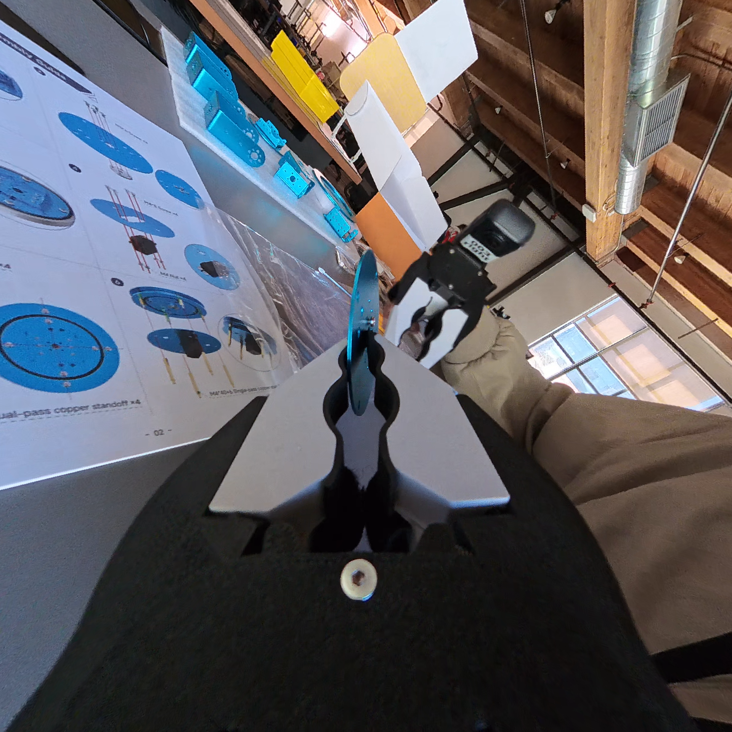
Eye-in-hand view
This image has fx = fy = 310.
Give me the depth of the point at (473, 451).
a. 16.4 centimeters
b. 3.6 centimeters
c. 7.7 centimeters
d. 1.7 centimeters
c
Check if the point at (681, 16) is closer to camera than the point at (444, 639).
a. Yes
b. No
b
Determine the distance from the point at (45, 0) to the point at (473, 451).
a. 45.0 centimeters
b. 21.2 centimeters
a
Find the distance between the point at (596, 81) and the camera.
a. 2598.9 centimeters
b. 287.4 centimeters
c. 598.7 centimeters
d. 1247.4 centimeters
b
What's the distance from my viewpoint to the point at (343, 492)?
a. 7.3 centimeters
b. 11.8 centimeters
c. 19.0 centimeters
c
